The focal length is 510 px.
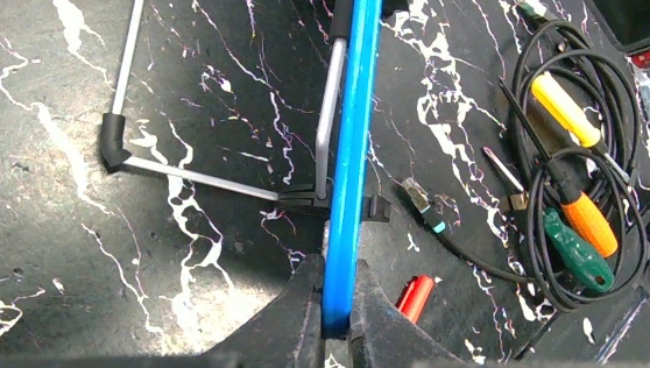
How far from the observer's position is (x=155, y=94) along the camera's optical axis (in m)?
0.280

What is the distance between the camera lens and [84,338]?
25.0 cm

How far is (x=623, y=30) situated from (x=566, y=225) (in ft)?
0.800

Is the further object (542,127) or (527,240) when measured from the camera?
(542,127)

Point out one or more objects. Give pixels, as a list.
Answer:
- wire stand (209, 182)

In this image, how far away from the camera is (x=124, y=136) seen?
271 mm

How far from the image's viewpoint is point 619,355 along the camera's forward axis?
45.1 cm

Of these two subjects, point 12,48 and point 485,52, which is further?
point 485,52

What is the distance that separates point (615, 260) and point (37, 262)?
0.463 m

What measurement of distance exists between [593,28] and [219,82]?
38.3cm

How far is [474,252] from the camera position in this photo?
37.8cm

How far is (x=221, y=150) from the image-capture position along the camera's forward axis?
295mm

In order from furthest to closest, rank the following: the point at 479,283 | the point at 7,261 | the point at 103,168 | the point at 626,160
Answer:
the point at 626,160 > the point at 479,283 > the point at 103,168 > the point at 7,261

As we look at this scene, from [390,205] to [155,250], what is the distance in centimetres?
15.5

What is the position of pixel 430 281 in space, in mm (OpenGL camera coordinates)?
(74, -68, -346)

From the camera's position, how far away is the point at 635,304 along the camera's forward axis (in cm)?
47.3

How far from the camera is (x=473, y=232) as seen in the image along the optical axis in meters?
0.381

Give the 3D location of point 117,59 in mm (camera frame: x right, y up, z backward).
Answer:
(-110, 66, -273)
